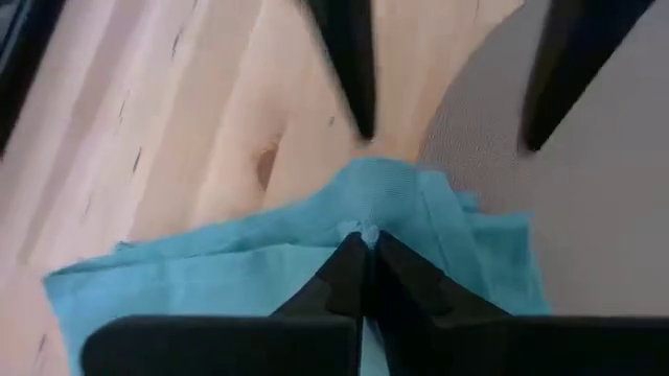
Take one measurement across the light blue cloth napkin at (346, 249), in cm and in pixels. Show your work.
Real size ≈ 25.7 cm
Opposite edges: (45, 288), (526, 226)
Apparent size = √((526 - 45)² + (288 - 226)²) = 485 px
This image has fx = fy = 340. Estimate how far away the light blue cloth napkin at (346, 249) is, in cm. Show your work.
Distance = focal length × real size / apparent size = 340 × 25.7 / 485 = 18.0 cm
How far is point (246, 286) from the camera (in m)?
0.172
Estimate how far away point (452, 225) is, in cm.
15.4
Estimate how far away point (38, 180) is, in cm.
25.2
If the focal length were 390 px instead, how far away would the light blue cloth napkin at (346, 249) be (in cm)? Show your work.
Distance = focal length × real size / apparent size = 390 × 25.7 / 485 = 20.7 cm
